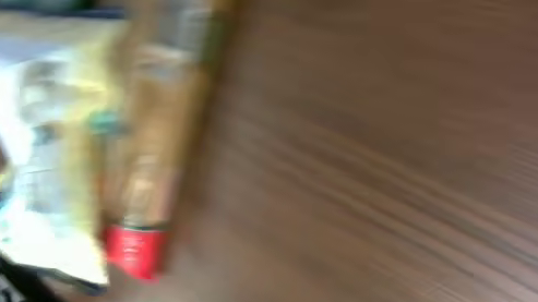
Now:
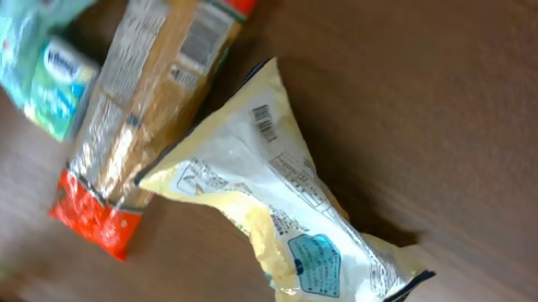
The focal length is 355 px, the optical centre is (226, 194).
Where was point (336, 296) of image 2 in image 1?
out of view
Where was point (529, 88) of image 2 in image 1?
out of view
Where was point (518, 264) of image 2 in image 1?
out of view
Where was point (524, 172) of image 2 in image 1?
out of view
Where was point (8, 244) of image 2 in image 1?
hidden
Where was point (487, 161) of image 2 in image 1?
out of view
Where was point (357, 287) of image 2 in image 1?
out of view
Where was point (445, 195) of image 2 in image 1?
out of view
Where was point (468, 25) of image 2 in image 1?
out of view
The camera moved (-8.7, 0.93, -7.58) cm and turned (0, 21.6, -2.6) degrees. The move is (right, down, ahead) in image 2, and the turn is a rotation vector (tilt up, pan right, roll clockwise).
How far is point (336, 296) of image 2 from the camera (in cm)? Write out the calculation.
Match in image 1: out of view, so can't triangulate
Estimated depth ≈ 25.3 cm
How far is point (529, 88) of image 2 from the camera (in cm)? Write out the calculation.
Match in image 1: out of view, so can't triangulate
Estimated depth ≈ 23.7 cm
